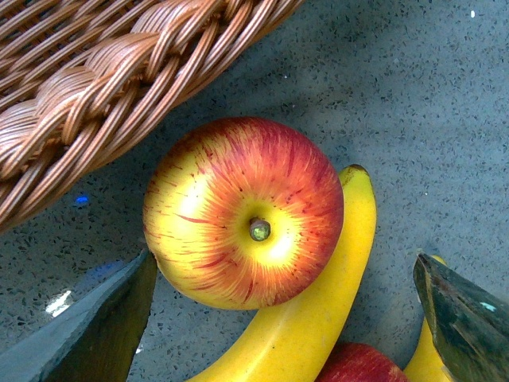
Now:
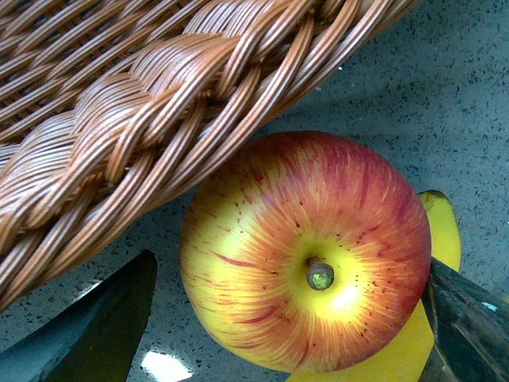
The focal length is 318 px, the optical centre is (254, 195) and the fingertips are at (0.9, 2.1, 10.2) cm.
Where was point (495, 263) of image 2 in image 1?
[417, 228]
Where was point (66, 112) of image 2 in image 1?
[29, 100]
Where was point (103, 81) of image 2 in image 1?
[61, 73]
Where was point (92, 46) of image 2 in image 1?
[50, 43]
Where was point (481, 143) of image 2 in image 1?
[398, 126]
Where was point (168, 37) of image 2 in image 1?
[118, 36]
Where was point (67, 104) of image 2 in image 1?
[29, 94]
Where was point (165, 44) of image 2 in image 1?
[114, 42]
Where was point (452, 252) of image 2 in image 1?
[368, 213]
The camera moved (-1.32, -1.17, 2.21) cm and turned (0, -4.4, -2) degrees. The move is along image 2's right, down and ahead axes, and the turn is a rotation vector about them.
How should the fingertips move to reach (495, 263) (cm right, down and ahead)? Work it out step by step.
In image 1: (417, 228)
Lens distortion: small
With the camera's turn undone = (417, 228) rotated by (0, 4.4, 2) degrees = (448, 236)
Parallax in x = 448 - 495 = -47 px
Pixels from centre = 448 - 254 = 194 px
Depth = (focal length · move right - pixels from centre · move ahead) / parallax = (318 · (-1.32) - 194 · 2.21) / (-47) = (-419.76 - 428.74) / (-47) = -848.5 / (-47) = 18.1 cm
Right of the camera ≈ 13.9 cm
Down from the camera ≈ 3.9 cm
From the fingertips = (right, down, depth) - fingertips = (13.9, 3.9, 18.1) - (0.9, 2.1, 10.2) = (13.0, 1.8, 7.9) cm
Between the fingers? no
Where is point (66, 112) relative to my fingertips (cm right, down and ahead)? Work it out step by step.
In image 1: (29, 100)
Lens distortion: small, but the parallax is too slight for a reliable depth
Depth by eye ≈ 10.4 cm
Right of the camera = (x - centre x) · depth / focal length = (66 - 254) · 10.4 / 318 = -6.1 cm
Down from the camera = (y - centre y) · depth / focal length = (112 - 195) · 10.4 / 318 = -2.7 cm
From the fingertips = (right, down, depth) - fingertips = (-6.1, -2.7, 10.4) - (0.9, 2.1, 10.2) = (-7.0, -4.8, 0.2) cm
Between the fingers? no
